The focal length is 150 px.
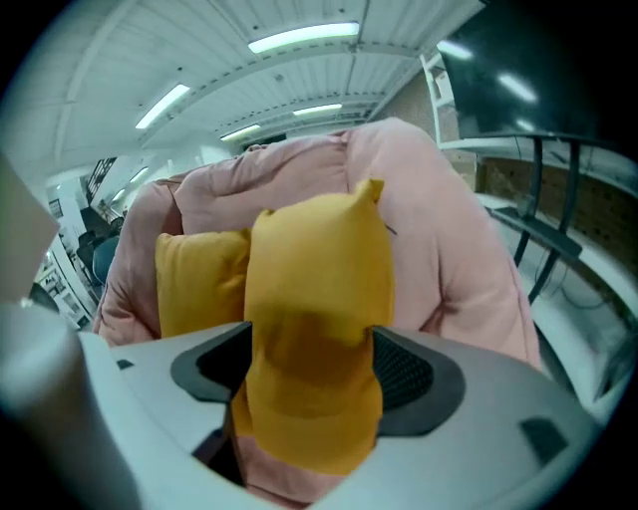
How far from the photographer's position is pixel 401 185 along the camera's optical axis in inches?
6.30

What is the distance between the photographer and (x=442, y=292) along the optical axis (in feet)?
0.405

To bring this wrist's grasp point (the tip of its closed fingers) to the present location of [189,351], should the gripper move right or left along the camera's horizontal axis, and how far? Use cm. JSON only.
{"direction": "left", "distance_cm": 4.0}

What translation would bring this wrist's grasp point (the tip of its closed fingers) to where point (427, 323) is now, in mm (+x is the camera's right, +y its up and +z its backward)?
(136, -24, -28)

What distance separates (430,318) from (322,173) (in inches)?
9.94

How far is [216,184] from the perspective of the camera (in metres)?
0.235

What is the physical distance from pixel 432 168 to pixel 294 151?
207 millimetres

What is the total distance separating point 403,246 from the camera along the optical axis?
15.4 centimetres

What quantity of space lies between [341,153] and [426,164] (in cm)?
14.2

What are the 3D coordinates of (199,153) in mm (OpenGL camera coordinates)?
(-2850, 2570, -2886)

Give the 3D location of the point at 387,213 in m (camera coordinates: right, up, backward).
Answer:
(0.095, 0.051, -0.173)

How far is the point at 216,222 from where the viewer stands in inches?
9.36

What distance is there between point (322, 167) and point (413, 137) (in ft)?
0.487

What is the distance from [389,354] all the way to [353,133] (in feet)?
1.057

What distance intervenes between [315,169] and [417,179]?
154 mm

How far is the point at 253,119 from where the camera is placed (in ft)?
9.927

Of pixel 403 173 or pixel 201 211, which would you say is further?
pixel 201 211

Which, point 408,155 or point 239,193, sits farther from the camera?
point 239,193

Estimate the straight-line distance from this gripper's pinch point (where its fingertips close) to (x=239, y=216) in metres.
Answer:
0.205

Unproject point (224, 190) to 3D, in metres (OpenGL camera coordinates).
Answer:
(-0.154, 0.113, -0.235)

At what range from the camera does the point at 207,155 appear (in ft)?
10.115

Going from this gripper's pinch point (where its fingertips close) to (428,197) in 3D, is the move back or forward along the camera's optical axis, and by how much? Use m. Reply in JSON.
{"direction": "forward", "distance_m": 0.030}

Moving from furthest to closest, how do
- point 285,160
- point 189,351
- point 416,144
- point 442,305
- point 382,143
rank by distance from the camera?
point 285,160, point 382,143, point 416,144, point 442,305, point 189,351

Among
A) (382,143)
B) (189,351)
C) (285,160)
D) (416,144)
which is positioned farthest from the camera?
(285,160)

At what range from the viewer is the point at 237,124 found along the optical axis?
304.8 cm

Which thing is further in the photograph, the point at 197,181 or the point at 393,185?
the point at 197,181

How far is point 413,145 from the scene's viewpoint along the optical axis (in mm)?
157
